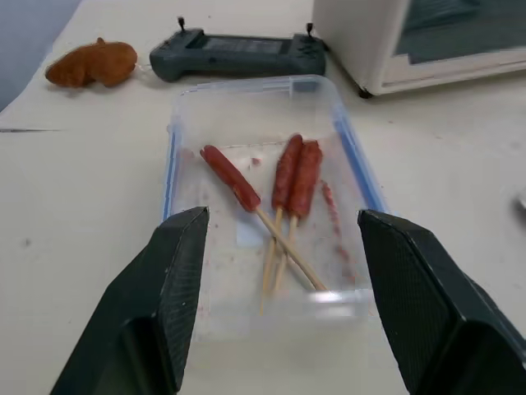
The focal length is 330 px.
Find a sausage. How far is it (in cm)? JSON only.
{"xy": [222, 166], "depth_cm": 27.6}
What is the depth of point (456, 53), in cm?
31.5
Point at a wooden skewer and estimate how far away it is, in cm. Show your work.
Location: (288, 246)
Endpoints: (256, 207), (323, 290)
Size in the image = sqrt((323 - 256)**2 + (290 - 207)**2) = 107 px
Real size ~ 8.0 cm
Distance from the camera = focal length * real size / size in the image = 330 * 8.0 / 107 = 24.7 cm
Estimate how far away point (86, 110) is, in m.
0.386
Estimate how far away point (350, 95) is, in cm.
37.5
